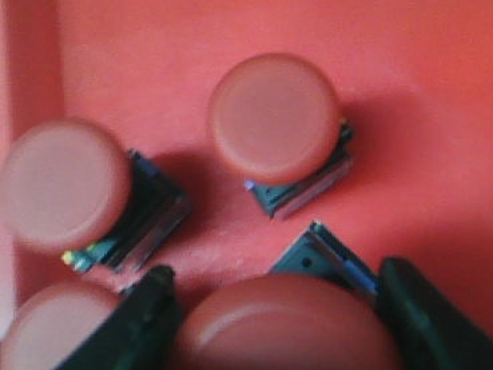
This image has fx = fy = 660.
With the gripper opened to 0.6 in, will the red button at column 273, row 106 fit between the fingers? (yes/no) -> No
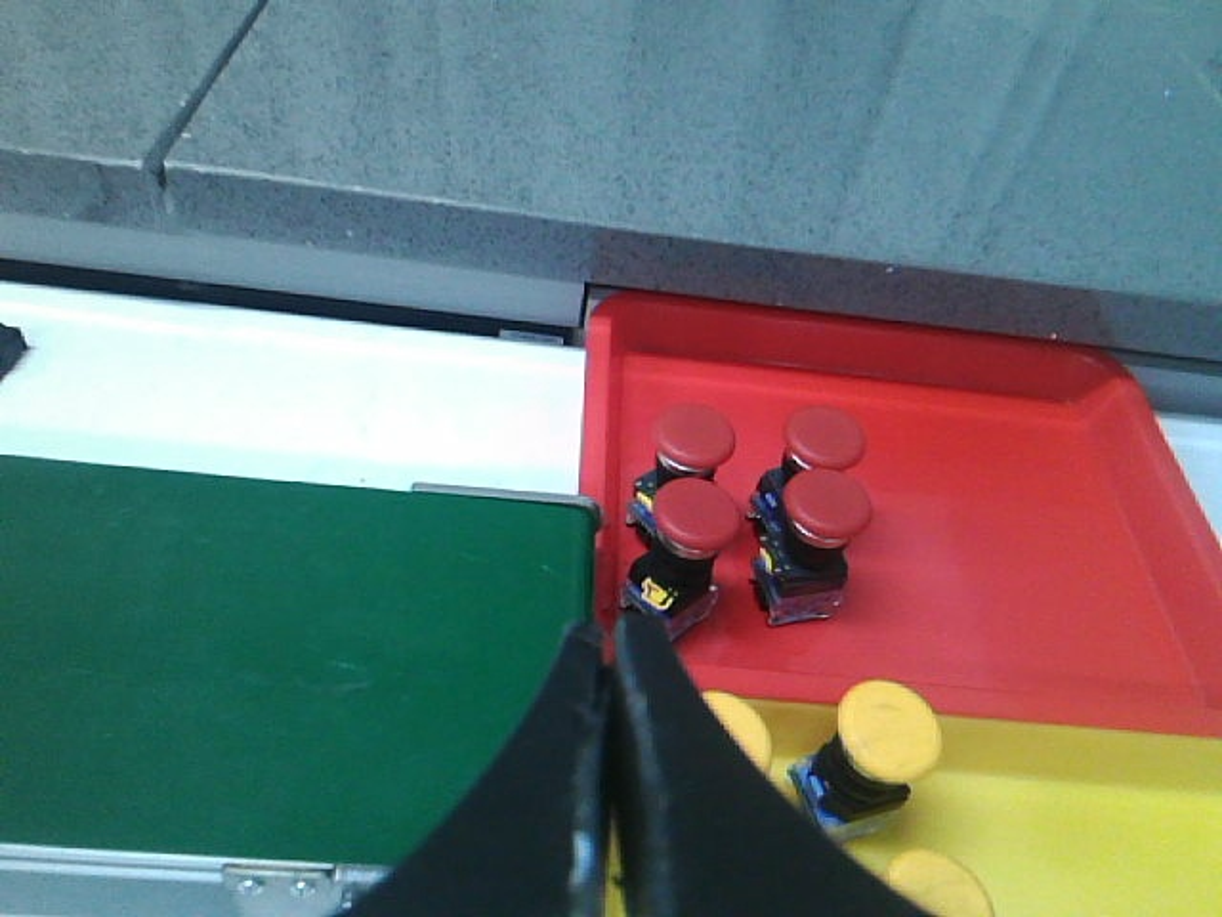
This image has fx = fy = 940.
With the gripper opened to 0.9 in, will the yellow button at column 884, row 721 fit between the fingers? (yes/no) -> No
